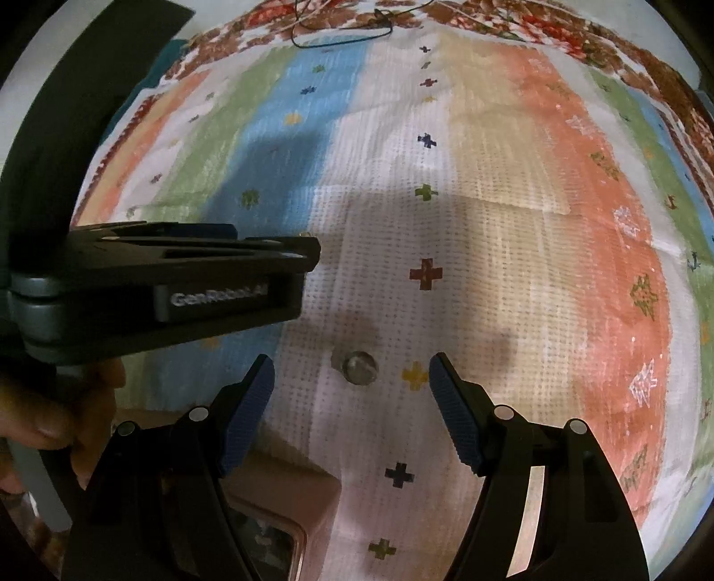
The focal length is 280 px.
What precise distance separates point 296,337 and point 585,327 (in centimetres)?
18.6

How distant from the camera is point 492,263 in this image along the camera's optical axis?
0.153 m

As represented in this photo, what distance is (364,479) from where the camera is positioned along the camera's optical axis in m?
0.126

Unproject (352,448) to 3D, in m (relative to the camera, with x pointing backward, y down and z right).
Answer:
(-0.134, 0.085, -0.002)

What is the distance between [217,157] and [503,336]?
0.999 ft

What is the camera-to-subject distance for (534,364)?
0.428ft

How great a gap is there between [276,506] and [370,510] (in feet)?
0.212

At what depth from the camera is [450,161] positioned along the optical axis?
18.3cm

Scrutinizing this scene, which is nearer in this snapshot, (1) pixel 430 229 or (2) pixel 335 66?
(1) pixel 430 229

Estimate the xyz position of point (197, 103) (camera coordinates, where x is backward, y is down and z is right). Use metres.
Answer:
(-0.315, -0.308, -0.259)

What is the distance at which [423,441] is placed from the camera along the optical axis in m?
0.128

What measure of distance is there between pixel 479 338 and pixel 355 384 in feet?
0.240

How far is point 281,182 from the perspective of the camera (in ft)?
0.675

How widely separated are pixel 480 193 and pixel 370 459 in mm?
183

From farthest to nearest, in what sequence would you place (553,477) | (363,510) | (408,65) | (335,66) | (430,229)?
(335,66), (408,65), (430,229), (363,510), (553,477)

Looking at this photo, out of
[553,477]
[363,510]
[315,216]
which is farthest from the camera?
[315,216]

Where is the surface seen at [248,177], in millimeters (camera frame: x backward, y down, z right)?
(-218, -103, -96)

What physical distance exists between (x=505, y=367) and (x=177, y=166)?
0.377m

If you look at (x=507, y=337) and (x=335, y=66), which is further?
(x=335, y=66)

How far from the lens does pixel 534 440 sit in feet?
0.214

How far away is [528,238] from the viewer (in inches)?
6.06

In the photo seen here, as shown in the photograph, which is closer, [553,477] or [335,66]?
[553,477]

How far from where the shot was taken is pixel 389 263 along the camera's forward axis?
166 mm
